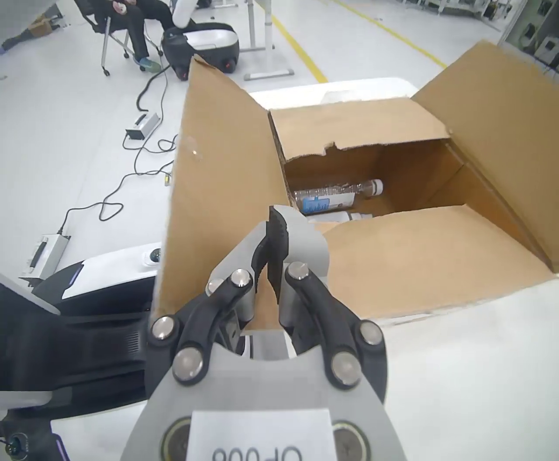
What is the depth separation between the white label located at x=260, y=435 and point x=322, y=209, the farther of the two? -> 0.316 meters farther.
What is the depth separation between point x=229, y=293 and point x=254, y=115, the farther of the two? -> 0.184 meters farther.
What is the depth separation between point x=464, y=215 and point x=429, y=170, the farther of the two? -> 0.064 meters farther.
Please estimate how far the white label located at x=260, y=435 lies from point x=464, y=215. -> I'd say 0.308 meters.
distance camera point x=356, y=52 -> Somewhere near 2.168 meters.
